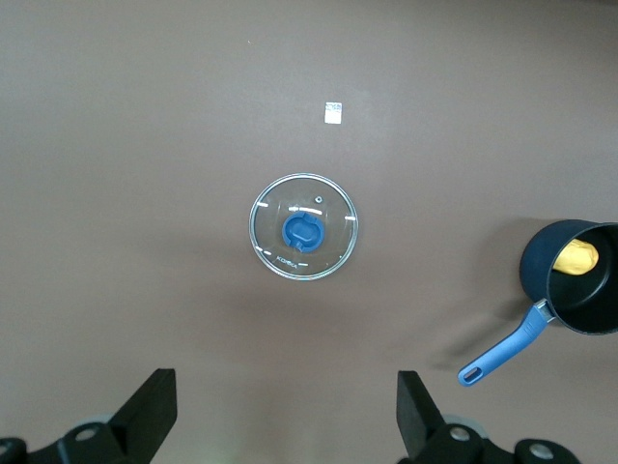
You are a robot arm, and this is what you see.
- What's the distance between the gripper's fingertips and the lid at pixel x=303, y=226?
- 15.8 in
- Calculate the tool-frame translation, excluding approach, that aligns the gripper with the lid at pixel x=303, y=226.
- left by 0.1 in, up by 1.6 in
